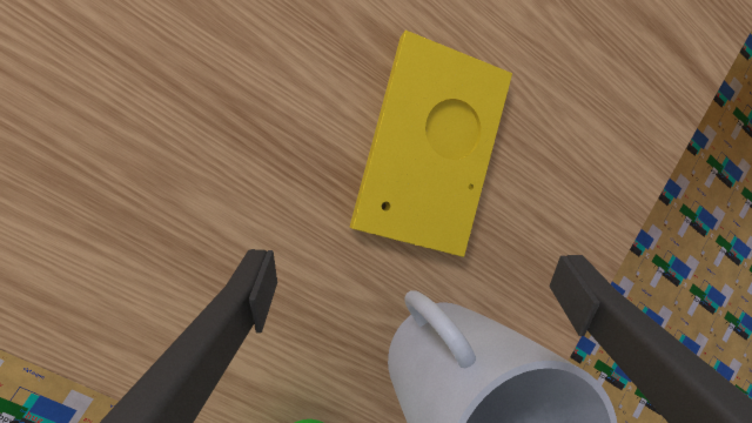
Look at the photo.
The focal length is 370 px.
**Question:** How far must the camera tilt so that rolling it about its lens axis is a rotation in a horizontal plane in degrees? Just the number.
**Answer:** 14

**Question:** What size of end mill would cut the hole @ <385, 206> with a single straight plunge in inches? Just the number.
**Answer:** 0.3

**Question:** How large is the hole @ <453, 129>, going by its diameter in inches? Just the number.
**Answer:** 1.7

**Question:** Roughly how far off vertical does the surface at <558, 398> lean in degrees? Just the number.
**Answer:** 2

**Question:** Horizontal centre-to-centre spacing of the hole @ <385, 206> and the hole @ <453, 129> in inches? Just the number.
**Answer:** 3.0

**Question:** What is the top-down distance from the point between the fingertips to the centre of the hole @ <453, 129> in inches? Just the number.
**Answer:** 4.1

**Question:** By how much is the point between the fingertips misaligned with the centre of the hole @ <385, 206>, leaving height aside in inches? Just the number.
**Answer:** 1.2

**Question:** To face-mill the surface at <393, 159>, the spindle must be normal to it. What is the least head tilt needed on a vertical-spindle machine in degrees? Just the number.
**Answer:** 0

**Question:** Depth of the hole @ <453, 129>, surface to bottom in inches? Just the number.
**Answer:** 0.2

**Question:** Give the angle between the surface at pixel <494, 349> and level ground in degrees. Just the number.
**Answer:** 89

